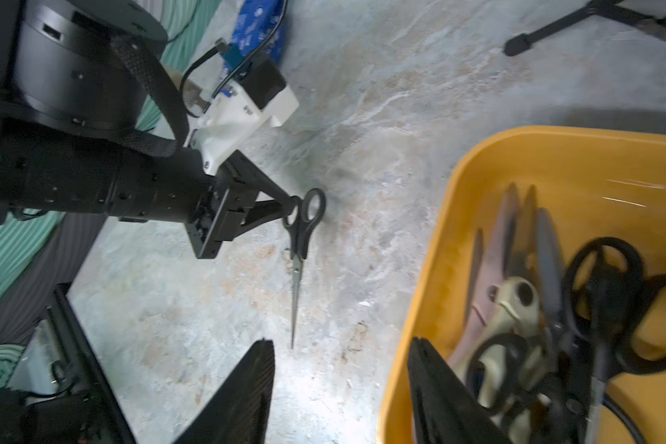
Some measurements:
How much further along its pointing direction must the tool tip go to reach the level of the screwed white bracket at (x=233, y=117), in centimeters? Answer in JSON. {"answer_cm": 16.2}
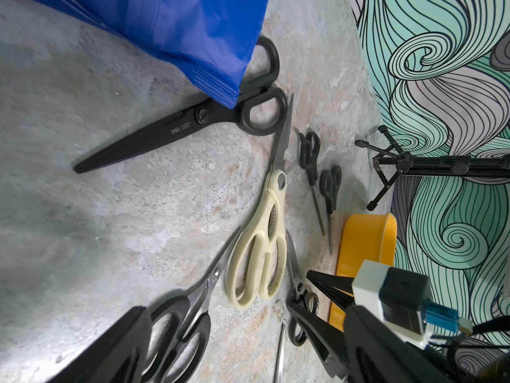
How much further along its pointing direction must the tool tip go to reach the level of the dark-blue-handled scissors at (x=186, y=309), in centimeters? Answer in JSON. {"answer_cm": 3.7}
